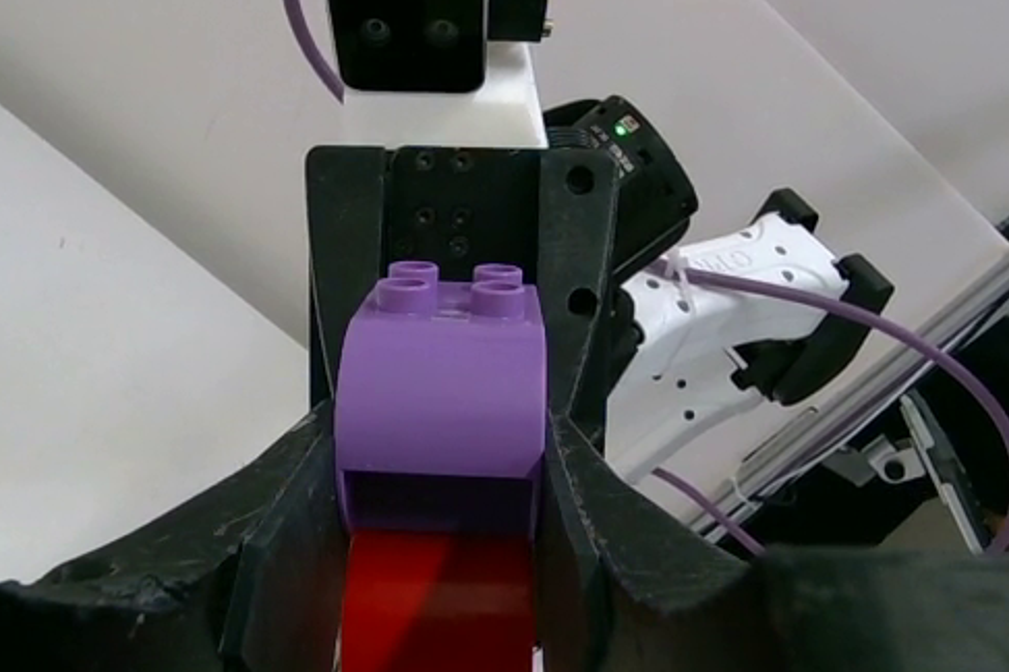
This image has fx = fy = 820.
1. Am I right that the purple brick is wider than 5 centimeters?
no
2. Depth reading at the purple brick?
~12.6 centimeters
